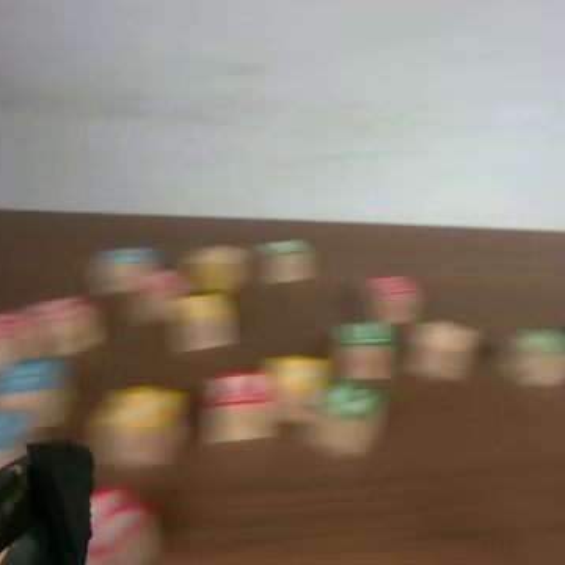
**Question:** After the block @ x=240, y=407 and the cube @ x=137, y=430 trade places, the cube @ x=137, y=430 ends up on which side of where it started in the image, right or left?
**Answer:** right

**Question:** Which side edge of the frame is the cube @ x=137, y=430 farthest from: right or left?
**Answer:** right

